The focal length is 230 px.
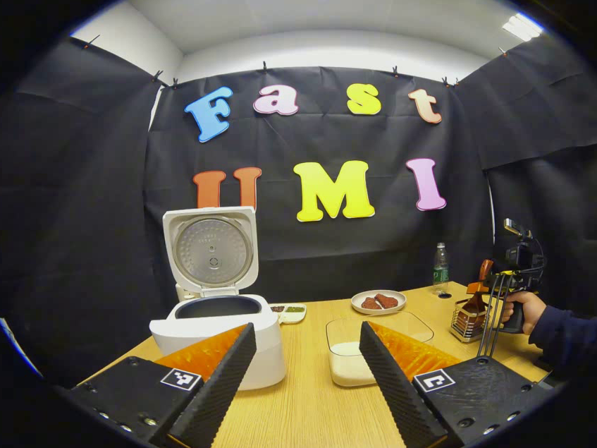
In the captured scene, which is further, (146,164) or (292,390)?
(146,164)

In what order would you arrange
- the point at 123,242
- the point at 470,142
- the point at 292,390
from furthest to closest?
the point at 470,142 > the point at 123,242 > the point at 292,390

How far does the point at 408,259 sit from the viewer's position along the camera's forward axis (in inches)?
35.73

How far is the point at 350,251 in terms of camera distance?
92.0cm

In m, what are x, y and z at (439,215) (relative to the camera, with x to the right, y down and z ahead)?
(0.656, -0.048, 0.906)

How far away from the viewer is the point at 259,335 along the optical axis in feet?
0.94

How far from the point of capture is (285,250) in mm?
918

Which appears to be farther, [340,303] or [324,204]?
[324,204]

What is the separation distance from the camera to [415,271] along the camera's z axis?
0.90 meters

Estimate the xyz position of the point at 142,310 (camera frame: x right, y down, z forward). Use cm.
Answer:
(-69.2, 41.4, 73.7)

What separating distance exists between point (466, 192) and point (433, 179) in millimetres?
201

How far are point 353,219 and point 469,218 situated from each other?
58.3cm

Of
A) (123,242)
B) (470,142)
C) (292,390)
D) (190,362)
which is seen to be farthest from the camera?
(470,142)

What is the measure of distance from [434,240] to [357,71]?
3.532 feet

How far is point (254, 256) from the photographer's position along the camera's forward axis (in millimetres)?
559

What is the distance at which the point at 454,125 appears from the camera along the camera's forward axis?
89.2cm

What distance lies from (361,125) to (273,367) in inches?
41.86

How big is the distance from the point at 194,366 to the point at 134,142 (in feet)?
3.62

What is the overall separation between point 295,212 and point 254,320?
66.5cm

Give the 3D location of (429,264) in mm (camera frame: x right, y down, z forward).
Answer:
(593, 211, 884)

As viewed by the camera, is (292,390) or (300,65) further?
(300,65)

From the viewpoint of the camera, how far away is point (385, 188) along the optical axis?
92.8 centimetres

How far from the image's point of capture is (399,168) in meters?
0.92
